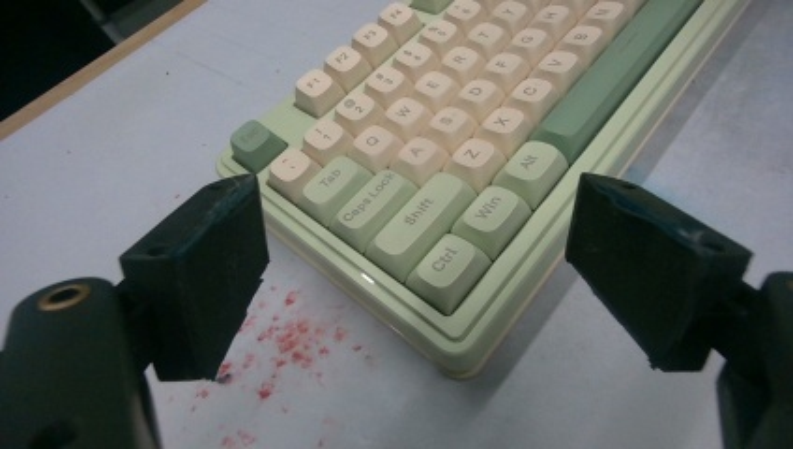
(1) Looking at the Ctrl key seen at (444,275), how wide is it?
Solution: Around 2.2 cm across.
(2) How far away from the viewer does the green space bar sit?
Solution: It's roughly 14.4 cm from the lens.
